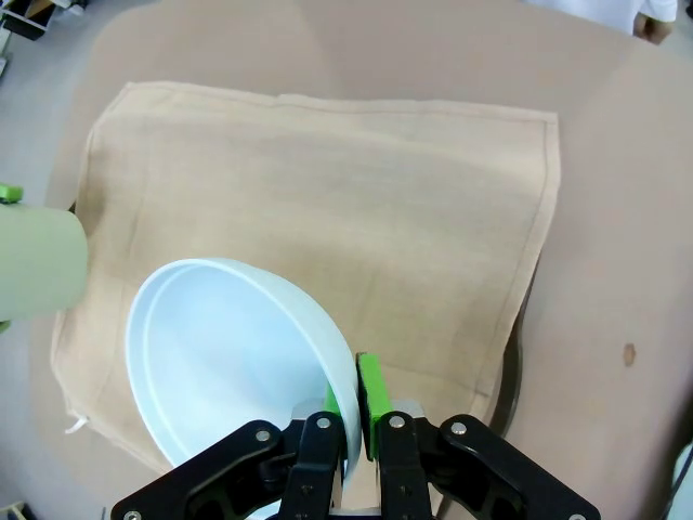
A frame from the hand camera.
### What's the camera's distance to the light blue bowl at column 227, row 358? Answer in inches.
6.5 inches.

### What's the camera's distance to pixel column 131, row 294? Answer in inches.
12.7 inches.

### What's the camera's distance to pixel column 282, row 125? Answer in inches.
11.0 inches.

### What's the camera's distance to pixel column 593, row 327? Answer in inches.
8.8 inches.

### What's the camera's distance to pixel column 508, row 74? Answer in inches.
9.4 inches.

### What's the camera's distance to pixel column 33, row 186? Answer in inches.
67.4 inches.

